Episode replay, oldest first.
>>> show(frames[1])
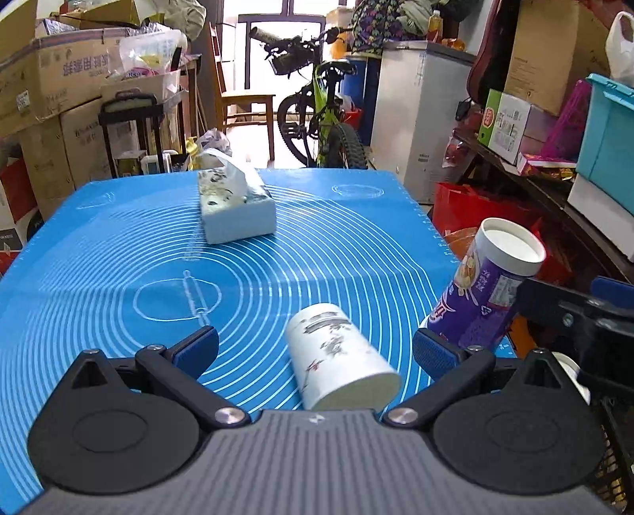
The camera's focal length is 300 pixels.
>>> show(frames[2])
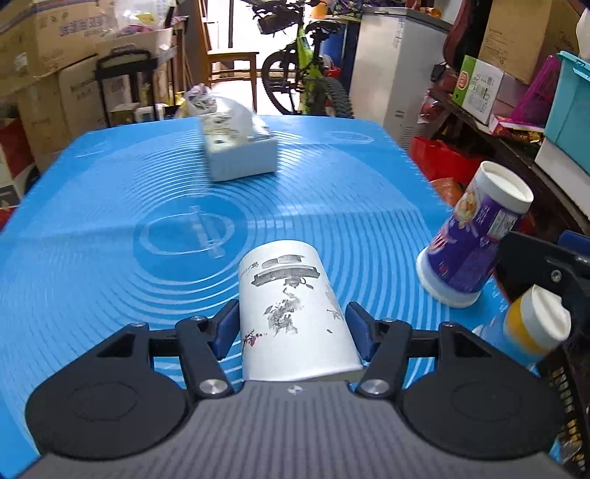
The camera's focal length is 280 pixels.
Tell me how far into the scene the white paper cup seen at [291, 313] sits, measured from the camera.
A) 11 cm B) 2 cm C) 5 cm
A) 11 cm
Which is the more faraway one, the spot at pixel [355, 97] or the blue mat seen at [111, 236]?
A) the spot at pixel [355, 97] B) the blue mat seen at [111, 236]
A) the spot at pixel [355, 97]
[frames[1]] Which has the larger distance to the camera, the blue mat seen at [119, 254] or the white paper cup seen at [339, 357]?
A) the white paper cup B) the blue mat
B) the blue mat
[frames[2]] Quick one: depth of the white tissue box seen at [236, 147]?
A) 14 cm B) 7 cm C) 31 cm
C) 31 cm
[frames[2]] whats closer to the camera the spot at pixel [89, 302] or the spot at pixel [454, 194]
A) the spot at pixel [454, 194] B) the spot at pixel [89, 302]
B) the spot at pixel [89, 302]
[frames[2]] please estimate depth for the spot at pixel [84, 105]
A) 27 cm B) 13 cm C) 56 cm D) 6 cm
C) 56 cm
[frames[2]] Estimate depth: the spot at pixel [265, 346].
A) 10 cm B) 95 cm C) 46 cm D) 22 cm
A) 10 cm
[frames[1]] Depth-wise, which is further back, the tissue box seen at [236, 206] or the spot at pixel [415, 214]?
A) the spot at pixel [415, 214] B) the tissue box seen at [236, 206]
A) the spot at pixel [415, 214]
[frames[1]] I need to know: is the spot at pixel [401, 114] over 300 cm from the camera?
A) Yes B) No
B) No
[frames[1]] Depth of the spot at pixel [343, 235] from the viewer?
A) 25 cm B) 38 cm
B) 38 cm
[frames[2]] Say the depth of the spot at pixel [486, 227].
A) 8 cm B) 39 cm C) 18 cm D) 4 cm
C) 18 cm
